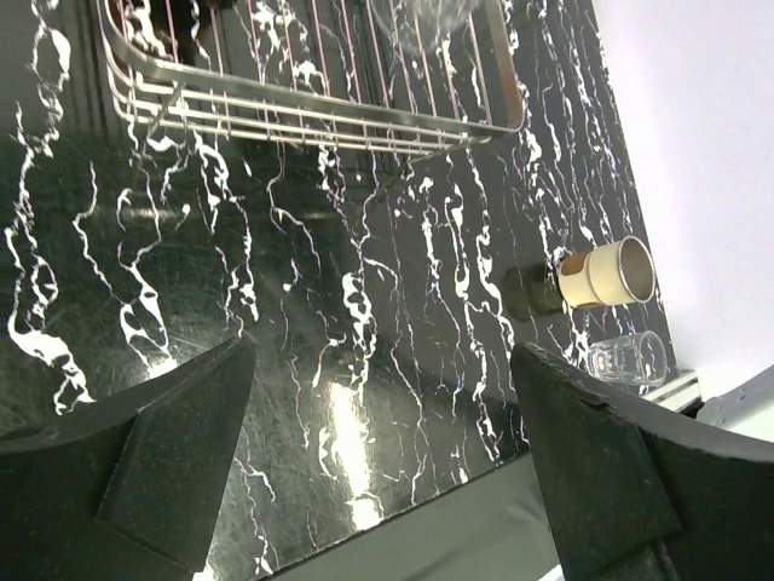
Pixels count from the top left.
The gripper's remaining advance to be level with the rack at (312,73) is 13.1 in.
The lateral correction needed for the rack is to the left.
